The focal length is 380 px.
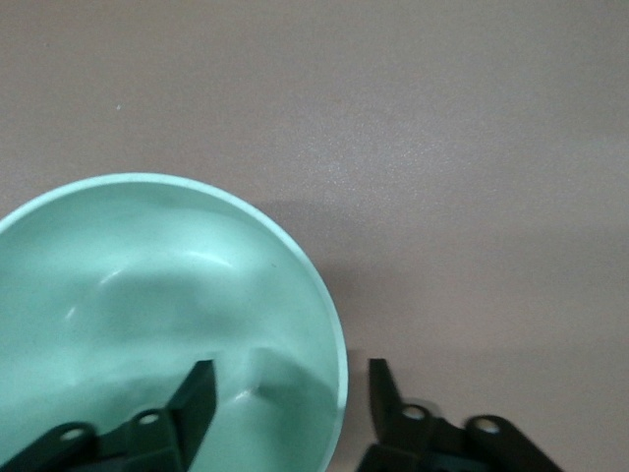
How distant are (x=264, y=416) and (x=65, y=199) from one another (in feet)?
0.367

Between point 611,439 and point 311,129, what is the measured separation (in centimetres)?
20.0

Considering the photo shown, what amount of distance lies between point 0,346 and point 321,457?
121mm

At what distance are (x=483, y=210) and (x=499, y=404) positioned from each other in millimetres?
90

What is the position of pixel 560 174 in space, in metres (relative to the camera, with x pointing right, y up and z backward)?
(0.114, 0.030, -0.177)

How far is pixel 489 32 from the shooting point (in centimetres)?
17.4

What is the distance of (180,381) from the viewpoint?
0.162 m

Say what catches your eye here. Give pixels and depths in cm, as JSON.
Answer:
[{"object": "green bowl", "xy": [148, 296], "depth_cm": 16.0}]

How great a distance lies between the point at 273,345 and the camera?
16.1 centimetres

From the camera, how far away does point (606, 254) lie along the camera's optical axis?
17.8 centimetres

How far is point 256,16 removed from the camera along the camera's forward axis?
0.168m

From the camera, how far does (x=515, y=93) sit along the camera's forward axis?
175 mm

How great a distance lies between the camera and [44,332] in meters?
0.145

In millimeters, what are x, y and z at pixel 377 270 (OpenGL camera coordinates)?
(28, -15, -172)

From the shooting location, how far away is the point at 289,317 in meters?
0.156

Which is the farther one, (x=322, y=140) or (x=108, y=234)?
(x=322, y=140)

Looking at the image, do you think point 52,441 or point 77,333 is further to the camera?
point 77,333

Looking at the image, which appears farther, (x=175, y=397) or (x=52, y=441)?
(x=175, y=397)
